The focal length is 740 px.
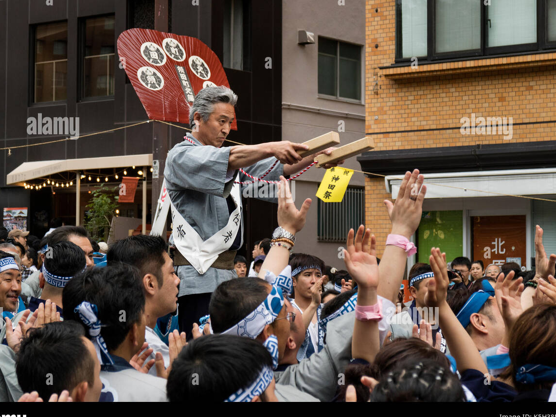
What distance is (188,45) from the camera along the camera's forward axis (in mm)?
12061

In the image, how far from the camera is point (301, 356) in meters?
4.56

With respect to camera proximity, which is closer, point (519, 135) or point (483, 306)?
point (483, 306)

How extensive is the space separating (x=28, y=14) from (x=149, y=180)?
5.58 m

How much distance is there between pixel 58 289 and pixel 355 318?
2276mm

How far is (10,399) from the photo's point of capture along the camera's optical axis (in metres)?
3.60

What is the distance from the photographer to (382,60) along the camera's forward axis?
13735 millimetres

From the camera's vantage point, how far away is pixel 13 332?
410cm

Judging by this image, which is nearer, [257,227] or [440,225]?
[440,225]

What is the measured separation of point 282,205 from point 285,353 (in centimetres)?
73

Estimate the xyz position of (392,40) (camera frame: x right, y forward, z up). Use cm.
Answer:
(210, 1369, 308)

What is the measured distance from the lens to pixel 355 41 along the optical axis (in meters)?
19.6

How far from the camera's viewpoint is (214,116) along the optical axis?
4.33 m

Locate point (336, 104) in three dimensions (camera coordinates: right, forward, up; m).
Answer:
(1.50, 19.16, 2.68)

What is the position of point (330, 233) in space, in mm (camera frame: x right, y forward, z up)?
(1305, 18655, -634)

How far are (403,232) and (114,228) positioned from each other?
44.3ft

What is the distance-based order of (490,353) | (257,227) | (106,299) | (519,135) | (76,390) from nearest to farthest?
1. (76,390)
2. (106,299)
3. (490,353)
4. (519,135)
5. (257,227)

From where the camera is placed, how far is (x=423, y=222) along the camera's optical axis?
13759 mm

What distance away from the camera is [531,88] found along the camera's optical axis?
1259 cm

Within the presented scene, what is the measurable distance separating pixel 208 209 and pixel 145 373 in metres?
1.28

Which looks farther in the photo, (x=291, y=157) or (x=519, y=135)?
(x=519, y=135)

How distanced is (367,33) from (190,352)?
40.3 ft

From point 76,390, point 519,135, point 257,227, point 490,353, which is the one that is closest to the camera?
point 76,390
